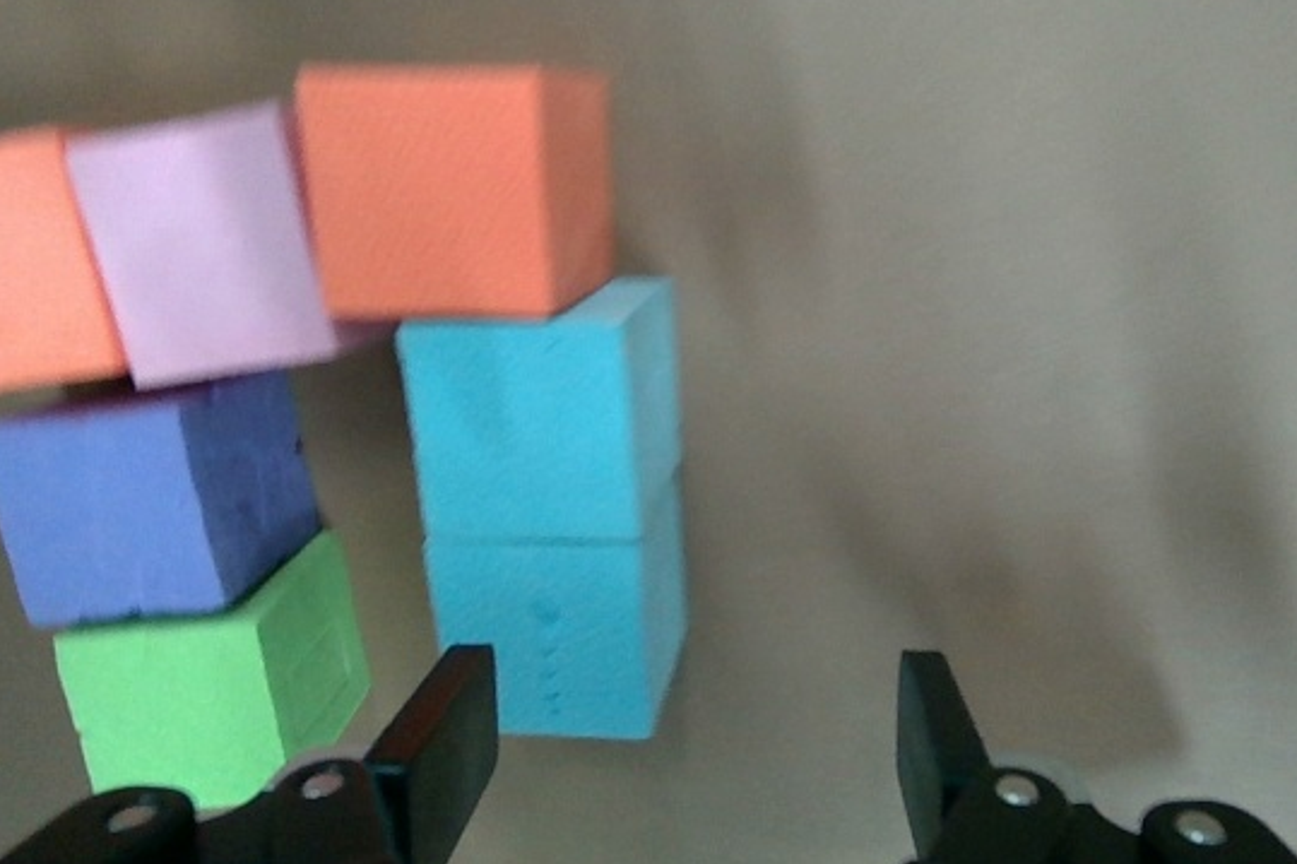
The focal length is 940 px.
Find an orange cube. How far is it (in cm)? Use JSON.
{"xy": [448, 184], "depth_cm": 22.3}
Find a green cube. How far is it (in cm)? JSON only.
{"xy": [208, 675], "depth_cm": 26.6}
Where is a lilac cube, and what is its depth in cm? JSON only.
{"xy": [198, 239], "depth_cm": 23.4}
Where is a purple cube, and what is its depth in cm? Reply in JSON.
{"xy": [143, 494], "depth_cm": 25.4}
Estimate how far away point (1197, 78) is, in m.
0.259
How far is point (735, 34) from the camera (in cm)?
26.7
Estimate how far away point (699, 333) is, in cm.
28.9
